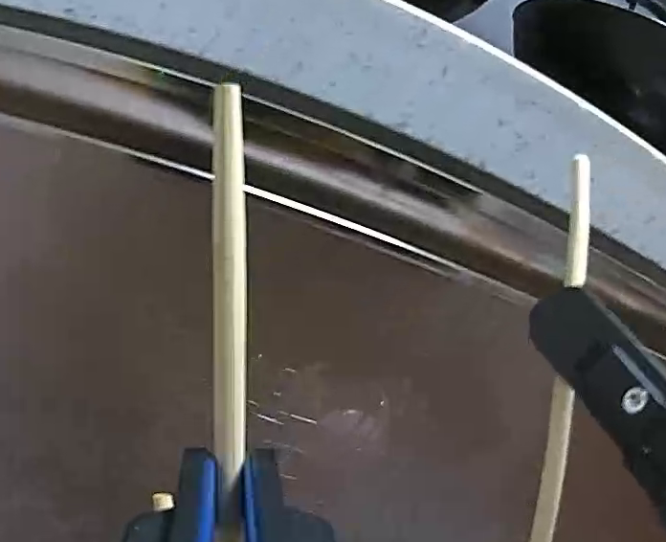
<question>depth check: point column 491, row 537 beyond point column 374, row 13?</question>
<answer>yes</answer>
<question>What's the z-distance of point column 11, row 461 from the camera?</question>
<answer>213 mm</answer>
<question>Say the depth of point column 281, row 351.</question>
<answer>221 mm</answer>
<question>Along the viewing direction, how far away is point column 210, row 277?</question>
<answer>207 mm</answer>
<question>What's the camera's distance to point column 561, row 280?</question>
<answer>236 mm</answer>
<question>Quick one: depth of point column 55, row 442?</question>
<answer>214 mm</answer>
